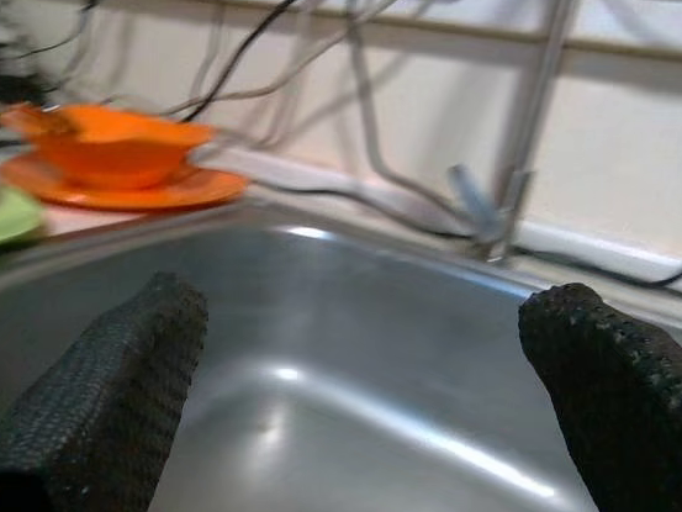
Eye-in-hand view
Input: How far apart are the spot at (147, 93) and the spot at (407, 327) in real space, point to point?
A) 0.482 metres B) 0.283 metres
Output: A) 0.482 metres
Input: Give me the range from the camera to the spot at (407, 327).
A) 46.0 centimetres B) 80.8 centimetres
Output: A) 46.0 centimetres
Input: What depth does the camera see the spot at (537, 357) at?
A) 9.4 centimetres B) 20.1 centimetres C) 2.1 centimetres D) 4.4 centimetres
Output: A) 9.4 centimetres
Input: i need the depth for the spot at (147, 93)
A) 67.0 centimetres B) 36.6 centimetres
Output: A) 67.0 centimetres
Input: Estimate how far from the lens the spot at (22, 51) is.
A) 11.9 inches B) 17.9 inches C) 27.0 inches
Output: C) 27.0 inches
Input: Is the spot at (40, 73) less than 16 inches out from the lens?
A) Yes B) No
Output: B) No
